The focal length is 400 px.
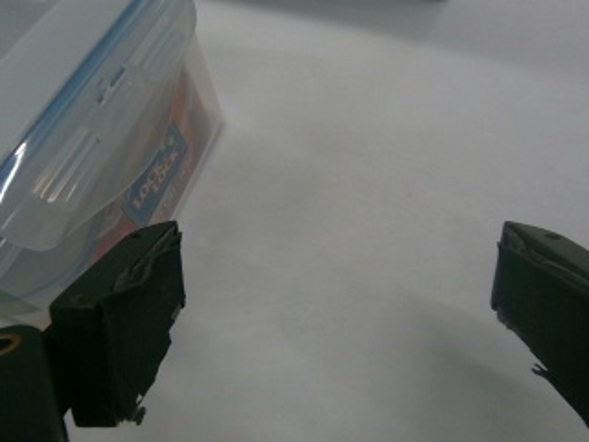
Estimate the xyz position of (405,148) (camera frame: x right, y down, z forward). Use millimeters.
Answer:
(46, -30, 164)

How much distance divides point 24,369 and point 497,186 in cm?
15.3

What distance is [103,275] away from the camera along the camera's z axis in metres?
0.071

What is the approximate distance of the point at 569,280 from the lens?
0.235 ft

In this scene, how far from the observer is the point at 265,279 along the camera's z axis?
0.473ft

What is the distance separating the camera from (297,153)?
17.0 cm

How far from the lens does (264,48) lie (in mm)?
205

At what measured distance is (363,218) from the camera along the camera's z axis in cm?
15.2

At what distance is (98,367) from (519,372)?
0.117 metres

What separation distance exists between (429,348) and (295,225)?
2.52 inches

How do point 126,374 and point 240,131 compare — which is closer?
point 126,374

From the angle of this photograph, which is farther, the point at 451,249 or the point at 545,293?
the point at 451,249

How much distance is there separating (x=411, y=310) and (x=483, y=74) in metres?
0.117

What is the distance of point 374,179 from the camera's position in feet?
0.523

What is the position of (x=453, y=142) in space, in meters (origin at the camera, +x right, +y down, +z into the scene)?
(0.066, -0.032, 0.163)

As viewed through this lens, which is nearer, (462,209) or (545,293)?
(545,293)

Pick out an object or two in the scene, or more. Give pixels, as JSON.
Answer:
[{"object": "box", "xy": [41, 139]}]

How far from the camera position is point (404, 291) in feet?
0.446
